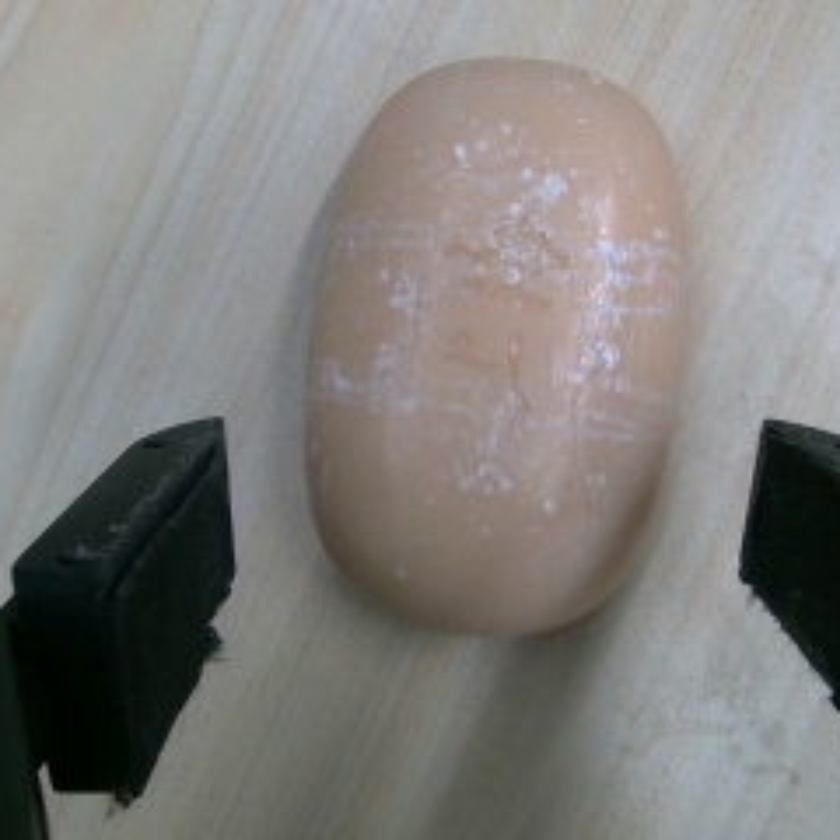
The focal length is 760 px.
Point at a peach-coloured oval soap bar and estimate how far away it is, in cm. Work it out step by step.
Position in the image: (498, 334)
Endpoints: (449, 628), (543, 66)
Size in the image = sqrt((543 - 449)^2 + (628 - 66)^2) = 570 px
Physical size: about 8.5 cm
Distance = focal length * physical size / size in the image = 760 * 8.5 / 570 = 11.3 cm
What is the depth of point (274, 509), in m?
0.136
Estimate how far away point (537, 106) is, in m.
0.110
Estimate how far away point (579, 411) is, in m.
0.108
